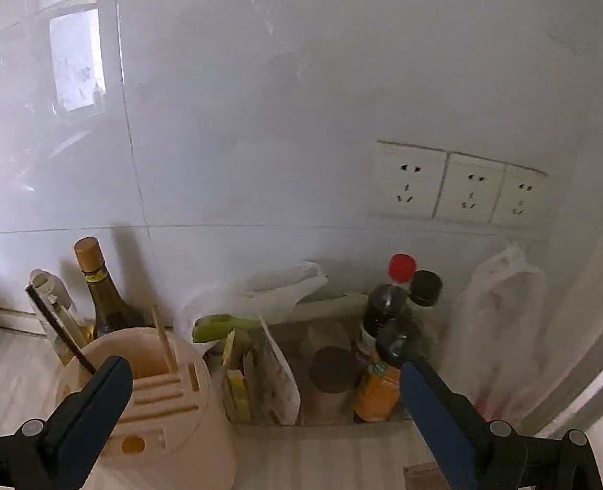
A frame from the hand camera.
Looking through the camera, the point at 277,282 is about 16.0 in away.
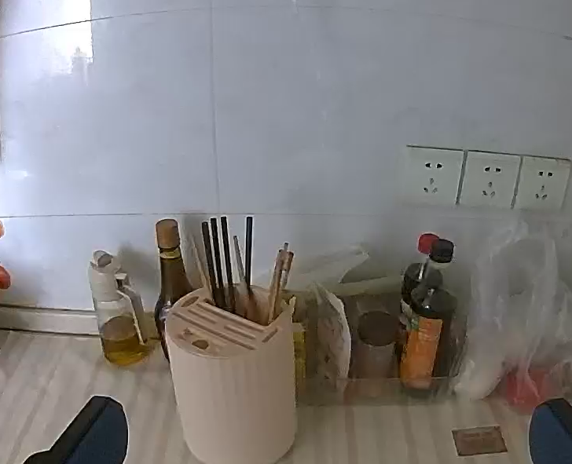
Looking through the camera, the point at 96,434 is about 3.7 in away.
